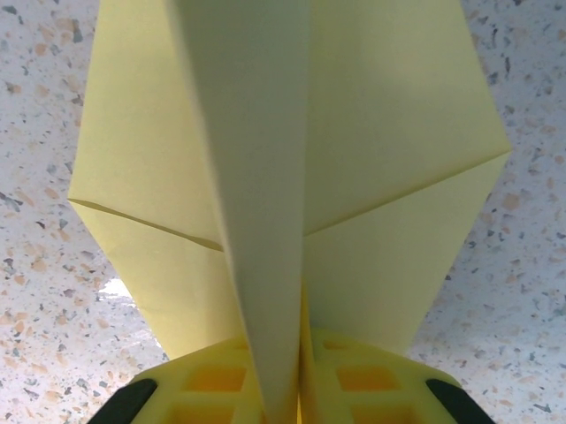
<question>What's the z-distance of point (470, 236) from the camera? Report lengths in inches. No need to be exact. Spell it out.</question>
<answer>Three inches</answer>
<question>need distance point (470, 236) to point (113, 377)
Report lengths in inches. No need to be exact. Spell it out.</question>
<answer>Four inches</answer>
<question>Check which of point (434, 41) and point (63, 335) is farther from the camera.</question>
<answer>Point (63, 335)</answer>
<question>How far off is point (118, 306) from whoever took this picture? Report lengths in inches. No need to be exact. Spell it out.</question>
<answer>Four inches</answer>
<question>6 inches — is point (461, 14) closer than that to the camera? (Y/N)</question>
<answer>Y</answer>
